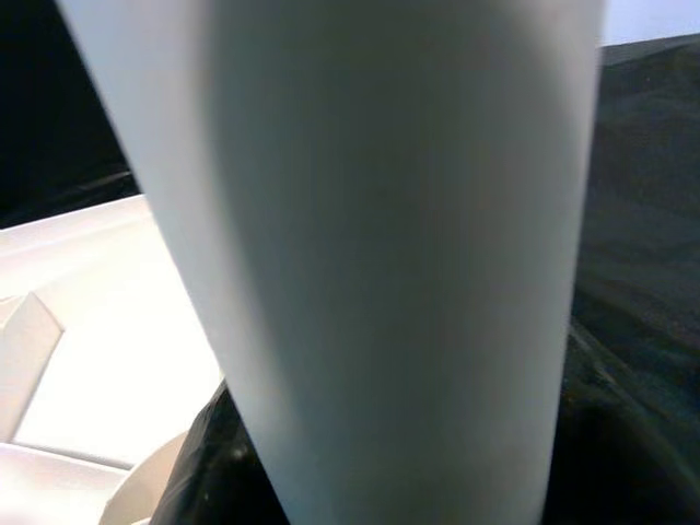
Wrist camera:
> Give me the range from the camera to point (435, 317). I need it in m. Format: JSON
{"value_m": 0.050}
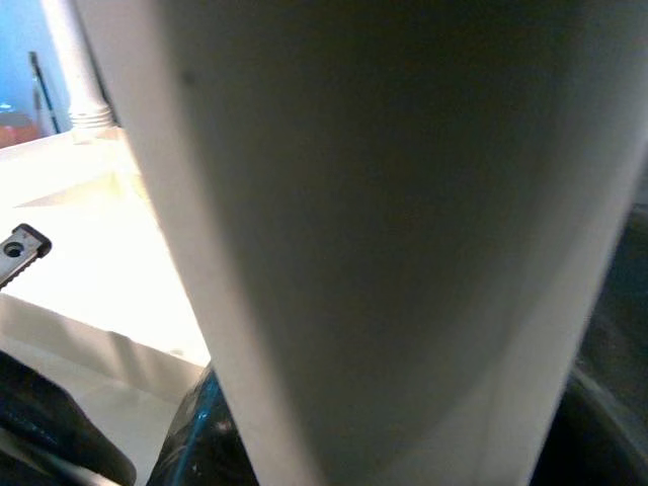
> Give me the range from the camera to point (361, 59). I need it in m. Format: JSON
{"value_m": 0.037}
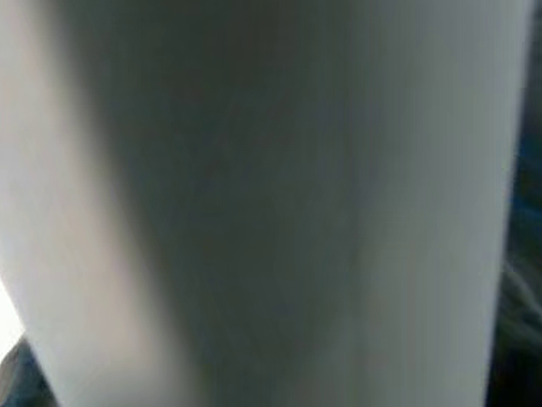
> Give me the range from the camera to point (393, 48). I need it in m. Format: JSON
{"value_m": 0.053}
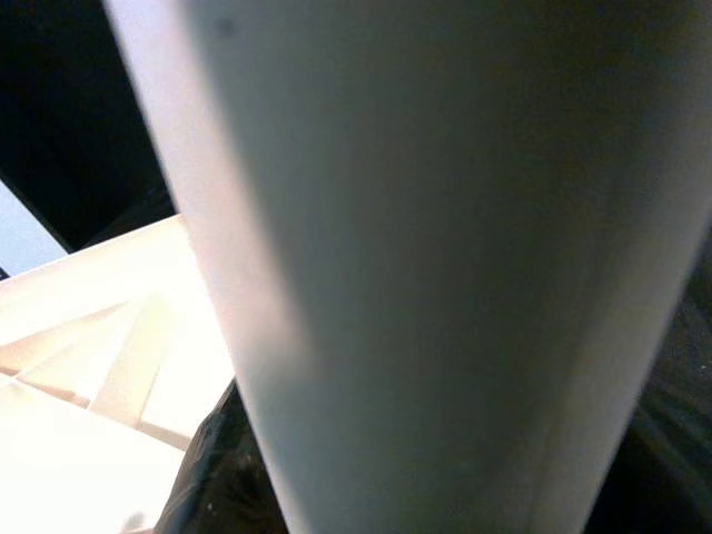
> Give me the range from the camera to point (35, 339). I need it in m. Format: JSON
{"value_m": 0.271}
